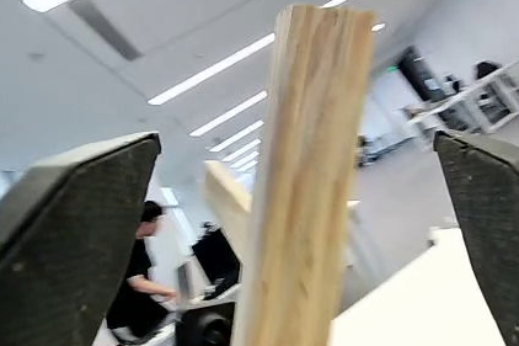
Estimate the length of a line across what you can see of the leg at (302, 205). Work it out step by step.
Actual span ≈ 2.4 cm
Endpoints: (252, 198), (346, 211)
Span in the image = sqrt((346 - 252)^2 + (211 - 198)^2) = 95 px
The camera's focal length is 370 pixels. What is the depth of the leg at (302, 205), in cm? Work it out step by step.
Distance from the camera = focal length * actual span / span in the image = 370 * 2.4 / 95 = 9.3 cm
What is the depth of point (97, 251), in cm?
7.1
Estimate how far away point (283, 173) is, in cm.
9.2
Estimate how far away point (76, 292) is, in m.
0.065
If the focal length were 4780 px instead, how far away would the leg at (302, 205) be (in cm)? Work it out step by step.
Distance from the camera = focal length * actual span / span in the image = 4780 * 2.4 / 95 = 120.8 cm
